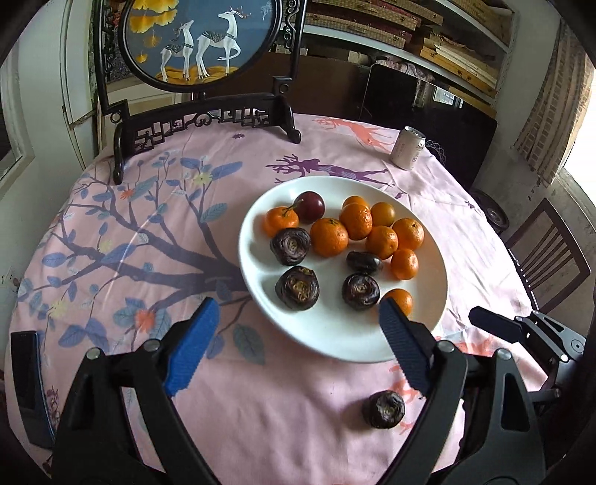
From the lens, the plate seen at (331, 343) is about 18.9 centimeters away.
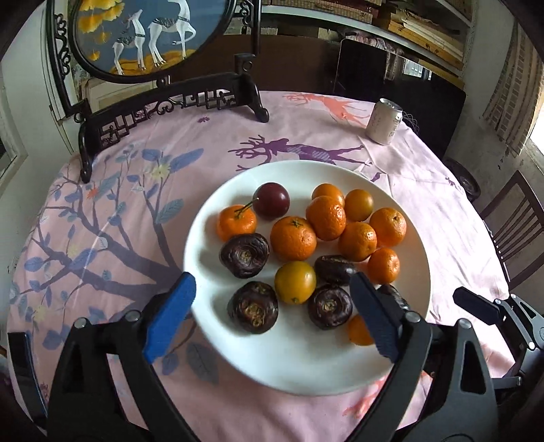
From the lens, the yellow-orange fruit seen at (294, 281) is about 16.2 centimeters away.
